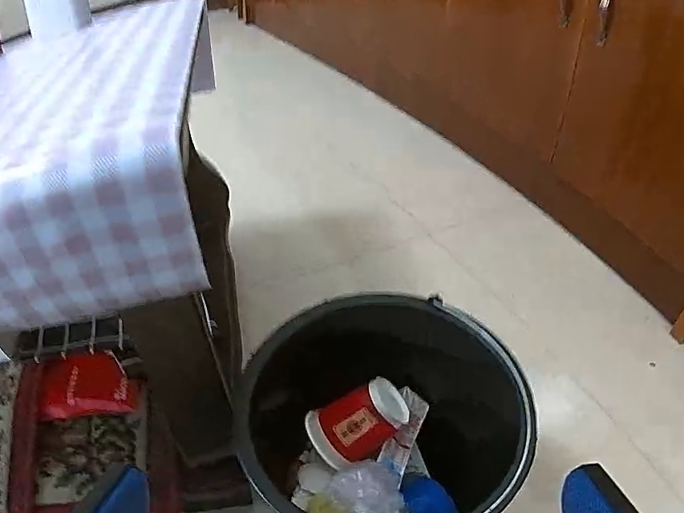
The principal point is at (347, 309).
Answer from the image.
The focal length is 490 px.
Measured from the camera, what are the coordinates of the red paper cup along x right, y down, z forward? Please use inches.
-0.3, 3.9, 17.6
